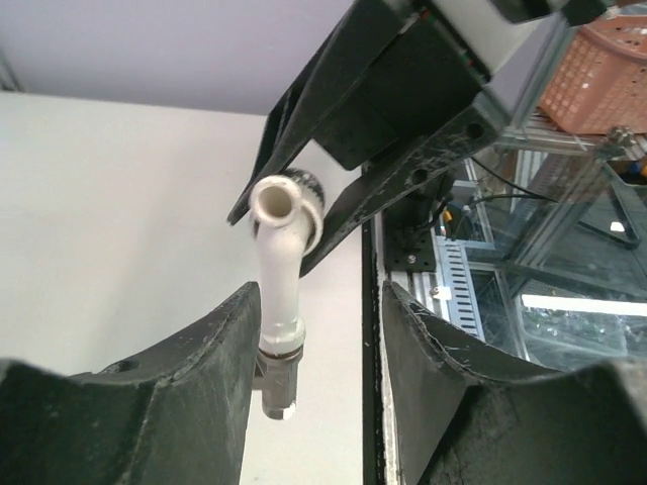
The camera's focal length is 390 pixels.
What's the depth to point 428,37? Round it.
It's about 16 cm away.
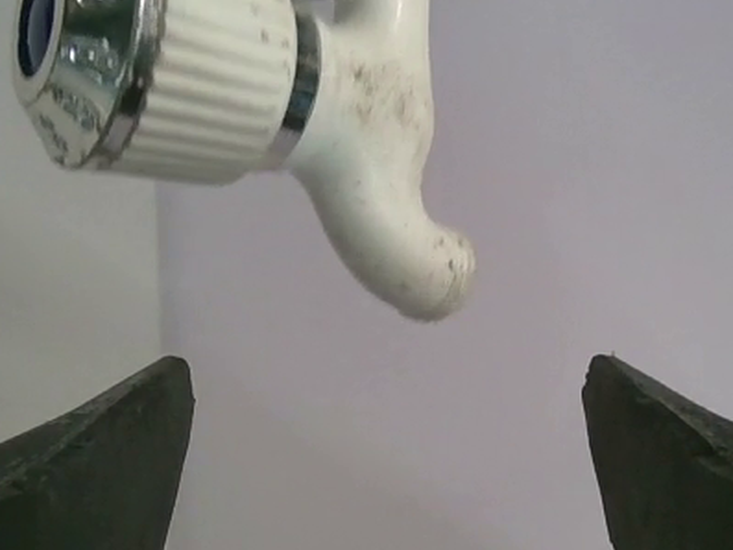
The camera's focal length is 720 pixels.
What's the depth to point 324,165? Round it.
It's about 12 cm away.
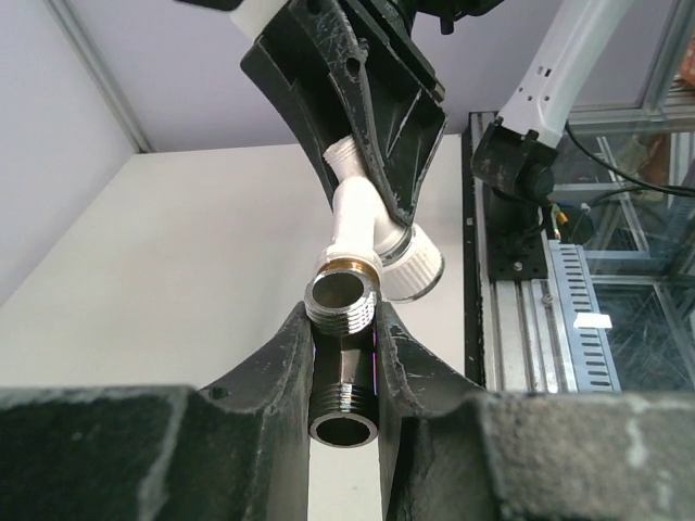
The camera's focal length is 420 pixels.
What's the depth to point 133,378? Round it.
It's about 52 cm away.
